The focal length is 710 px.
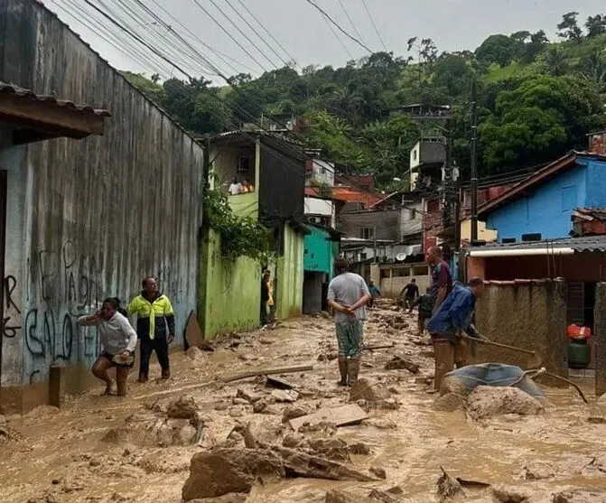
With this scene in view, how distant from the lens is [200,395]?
31.5 feet

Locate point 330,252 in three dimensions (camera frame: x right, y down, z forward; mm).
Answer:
(1457, 47, 36938)

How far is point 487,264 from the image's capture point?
680 inches

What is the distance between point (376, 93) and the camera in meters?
76.3

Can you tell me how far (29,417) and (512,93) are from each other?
136 feet

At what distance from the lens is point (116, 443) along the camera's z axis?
646cm

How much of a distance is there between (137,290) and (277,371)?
2.97 metres

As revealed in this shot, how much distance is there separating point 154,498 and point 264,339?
13.1 meters

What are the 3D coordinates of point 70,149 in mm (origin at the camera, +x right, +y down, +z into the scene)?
(-3024, -1330, 9250)

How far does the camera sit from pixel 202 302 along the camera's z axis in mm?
16578

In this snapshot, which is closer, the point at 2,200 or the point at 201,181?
the point at 2,200

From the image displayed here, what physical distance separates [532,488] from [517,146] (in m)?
39.2

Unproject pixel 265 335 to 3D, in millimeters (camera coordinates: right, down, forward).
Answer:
(-1055, 2336, 19750)

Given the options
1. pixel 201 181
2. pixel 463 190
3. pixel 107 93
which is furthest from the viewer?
pixel 463 190

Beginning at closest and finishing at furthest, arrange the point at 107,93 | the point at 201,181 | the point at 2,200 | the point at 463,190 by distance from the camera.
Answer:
the point at 2,200, the point at 107,93, the point at 201,181, the point at 463,190

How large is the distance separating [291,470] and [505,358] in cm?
620

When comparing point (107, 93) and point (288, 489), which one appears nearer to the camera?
point (288, 489)

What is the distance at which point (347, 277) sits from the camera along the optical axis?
32.4ft

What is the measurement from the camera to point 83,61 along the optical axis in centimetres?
968

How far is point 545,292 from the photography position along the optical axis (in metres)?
10.1

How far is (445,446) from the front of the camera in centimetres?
631

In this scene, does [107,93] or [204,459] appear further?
[107,93]

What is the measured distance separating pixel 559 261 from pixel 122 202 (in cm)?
909
